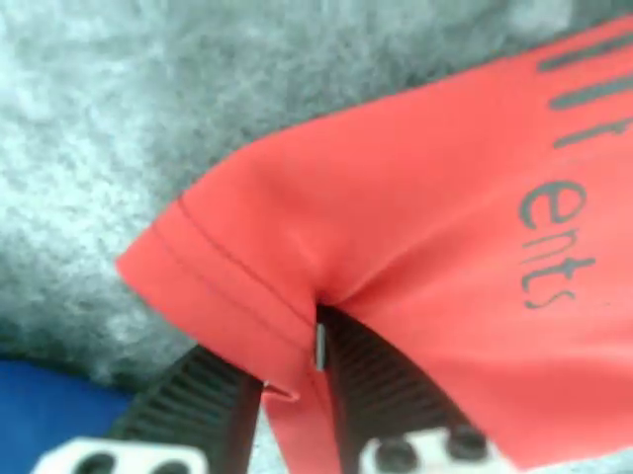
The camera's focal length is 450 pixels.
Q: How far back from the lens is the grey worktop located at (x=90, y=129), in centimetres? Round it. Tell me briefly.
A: The grey worktop located at (x=90, y=129) lies at roughly 8 centimetres from the camera.
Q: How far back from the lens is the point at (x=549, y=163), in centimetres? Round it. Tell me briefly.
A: The point at (x=549, y=163) lies at roughly 8 centimetres from the camera.
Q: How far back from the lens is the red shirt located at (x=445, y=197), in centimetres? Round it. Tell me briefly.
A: The red shirt located at (x=445, y=197) lies at roughly 9 centimetres from the camera.
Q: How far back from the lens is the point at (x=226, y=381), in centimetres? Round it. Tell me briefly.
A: The point at (x=226, y=381) lies at roughly 10 centimetres from the camera.
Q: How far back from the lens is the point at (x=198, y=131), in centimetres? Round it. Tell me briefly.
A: The point at (x=198, y=131) lies at roughly 8 centimetres from the camera.
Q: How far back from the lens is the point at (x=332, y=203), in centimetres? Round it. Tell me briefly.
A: The point at (x=332, y=203) lies at roughly 9 centimetres from the camera.
